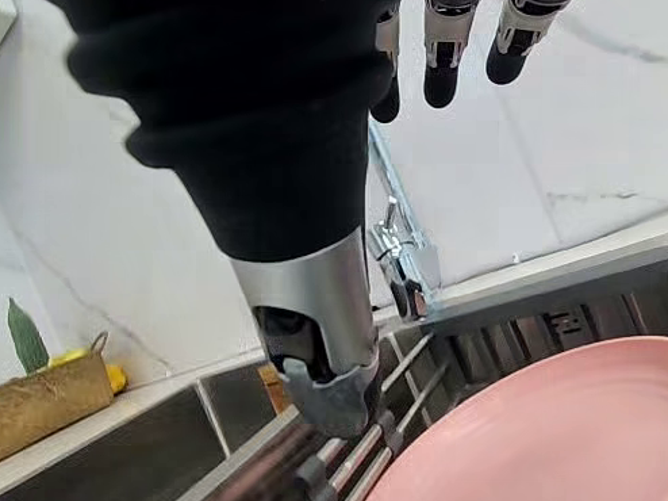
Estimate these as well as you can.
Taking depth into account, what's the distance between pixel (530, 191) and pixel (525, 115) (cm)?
about 9cm
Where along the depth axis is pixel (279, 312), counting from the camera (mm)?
about 65mm
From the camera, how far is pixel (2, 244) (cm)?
about 92cm
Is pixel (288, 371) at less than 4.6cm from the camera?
nope
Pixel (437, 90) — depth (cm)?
about 22cm
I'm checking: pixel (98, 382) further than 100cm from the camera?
nope
